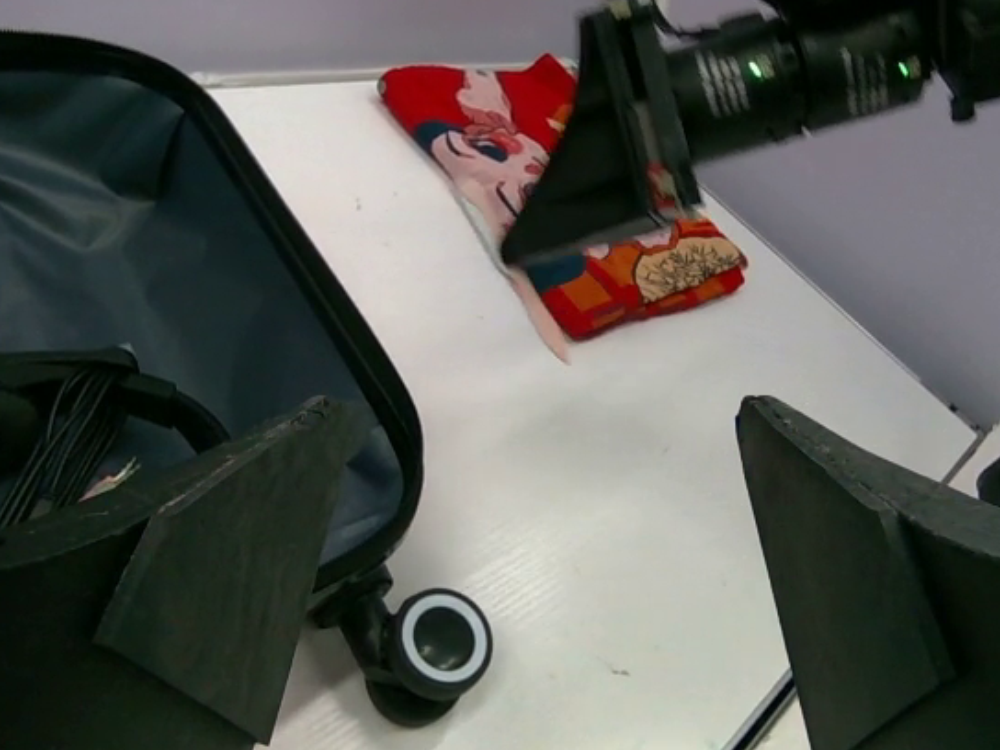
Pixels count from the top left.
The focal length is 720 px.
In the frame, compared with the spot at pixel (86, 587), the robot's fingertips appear higher.
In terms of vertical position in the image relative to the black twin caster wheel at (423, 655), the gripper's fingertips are further up.
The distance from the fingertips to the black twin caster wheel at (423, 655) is 27.0 centimeters.
